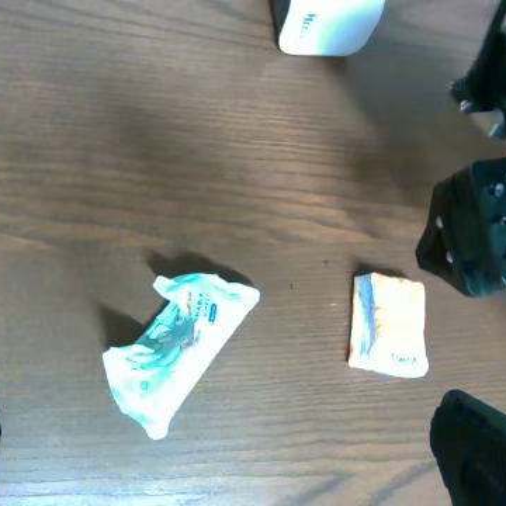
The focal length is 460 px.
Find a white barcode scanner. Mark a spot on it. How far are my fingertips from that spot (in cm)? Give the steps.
Where the fingertips would meet: pixel (209, 415), depth ≈ 9.5 cm
White barcode scanner: pixel (323, 27), depth ≈ 40.4 cm
Forward = object depth - fingertip depth = 40.4 - 9.5 = 30.9 cm
Right of the fingertips ≈ 9.9 cm
Down from the fingertips ≈ -23.5 cm
Distance = sqrt(forward^2 + right^2 + down^2) = sqrt(30.9^2 + 9.9^2 + (-23.5)^2) = 40.1 cm
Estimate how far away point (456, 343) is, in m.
0.390
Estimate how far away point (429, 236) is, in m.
0.288
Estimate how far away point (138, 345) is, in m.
0.304
